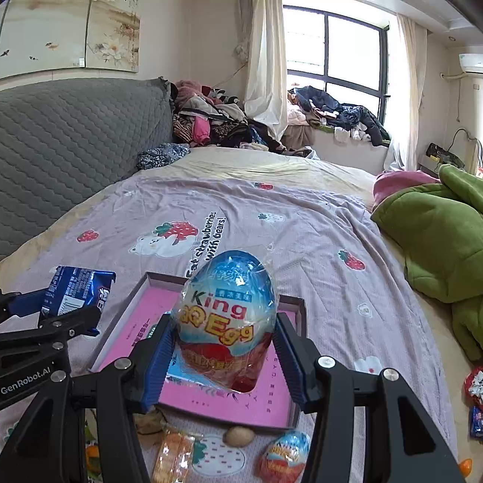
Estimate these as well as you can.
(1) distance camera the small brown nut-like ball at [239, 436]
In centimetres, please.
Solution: Its depth is about 20.9 cm.
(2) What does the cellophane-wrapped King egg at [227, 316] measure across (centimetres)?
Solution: I'd estimate 4.7 cm.
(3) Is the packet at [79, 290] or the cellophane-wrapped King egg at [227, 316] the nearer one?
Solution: The cellophane-wrapped King egg is nearer the lens.
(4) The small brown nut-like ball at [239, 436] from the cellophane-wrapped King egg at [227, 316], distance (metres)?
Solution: Somewhere around 0.216 m.
